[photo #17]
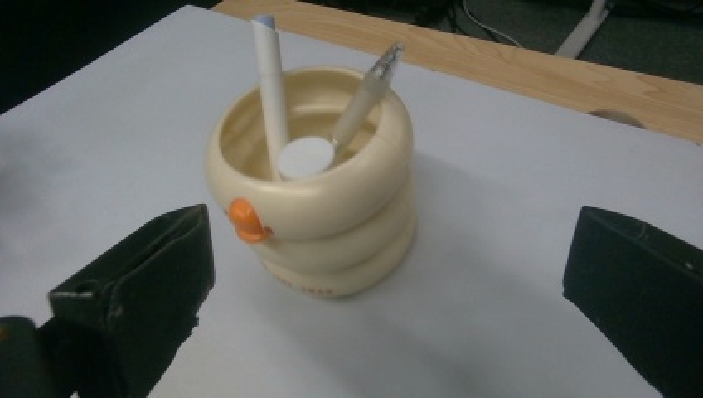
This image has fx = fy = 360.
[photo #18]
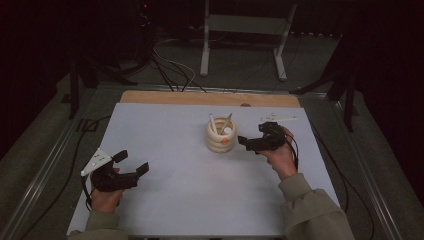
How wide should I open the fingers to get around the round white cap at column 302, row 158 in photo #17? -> About 23 mm.
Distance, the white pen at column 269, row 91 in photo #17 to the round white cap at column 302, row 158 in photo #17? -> About 50 mm.
